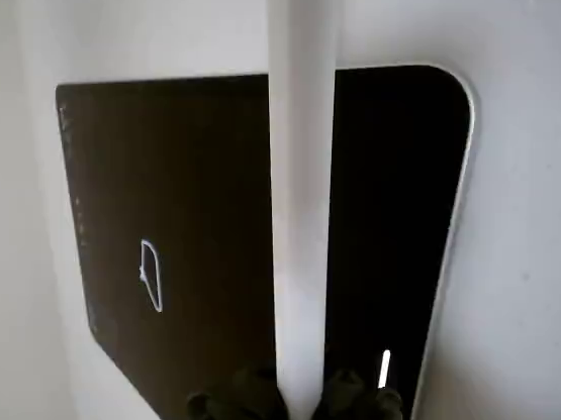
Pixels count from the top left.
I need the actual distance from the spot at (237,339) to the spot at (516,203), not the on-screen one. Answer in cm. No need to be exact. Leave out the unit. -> 11
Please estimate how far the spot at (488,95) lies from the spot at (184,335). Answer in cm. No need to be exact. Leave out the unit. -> 17
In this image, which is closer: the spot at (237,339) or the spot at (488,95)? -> spot at (488,95)
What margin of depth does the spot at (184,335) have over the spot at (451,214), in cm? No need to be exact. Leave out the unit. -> 9
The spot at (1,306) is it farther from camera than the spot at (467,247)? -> Yes
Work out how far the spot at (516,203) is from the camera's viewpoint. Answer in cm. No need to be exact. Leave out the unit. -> 8
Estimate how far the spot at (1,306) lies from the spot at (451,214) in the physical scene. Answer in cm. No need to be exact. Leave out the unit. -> 44
